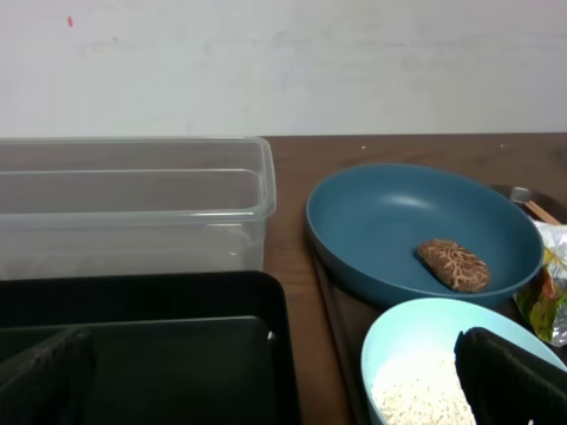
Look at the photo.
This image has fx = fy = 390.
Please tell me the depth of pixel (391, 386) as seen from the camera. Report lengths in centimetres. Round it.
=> approximately 24 centimetres
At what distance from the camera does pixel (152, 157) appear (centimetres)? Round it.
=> approximately 37 centimetres
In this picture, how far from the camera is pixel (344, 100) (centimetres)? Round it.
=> approximately 59 centimetres
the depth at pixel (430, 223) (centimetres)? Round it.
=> approximately 40 centimetres
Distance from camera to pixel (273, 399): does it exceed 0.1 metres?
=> yes
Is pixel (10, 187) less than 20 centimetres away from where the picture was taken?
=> no
